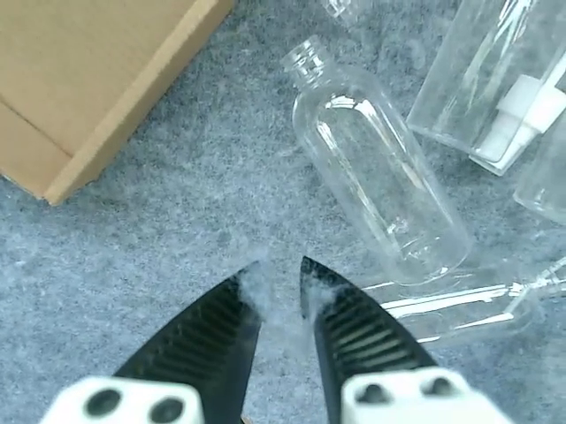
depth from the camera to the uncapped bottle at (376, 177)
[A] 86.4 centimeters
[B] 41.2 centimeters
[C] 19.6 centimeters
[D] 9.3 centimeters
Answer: C
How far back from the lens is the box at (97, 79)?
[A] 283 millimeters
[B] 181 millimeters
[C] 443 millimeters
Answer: B
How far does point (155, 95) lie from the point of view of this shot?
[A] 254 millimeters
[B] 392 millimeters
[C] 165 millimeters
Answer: C
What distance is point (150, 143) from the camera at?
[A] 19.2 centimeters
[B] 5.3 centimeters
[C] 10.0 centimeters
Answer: A
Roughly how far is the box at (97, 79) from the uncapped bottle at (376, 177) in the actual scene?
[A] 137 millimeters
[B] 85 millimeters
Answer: A
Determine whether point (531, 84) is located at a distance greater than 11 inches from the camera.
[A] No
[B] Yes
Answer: A
